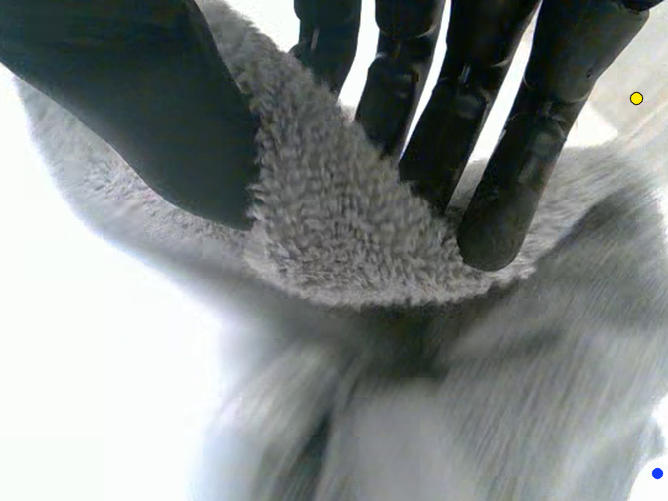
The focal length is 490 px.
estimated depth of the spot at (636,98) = 621 millimetres.
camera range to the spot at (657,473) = 290 millimetres.
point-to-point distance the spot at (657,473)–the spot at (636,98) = 508 millimetres.
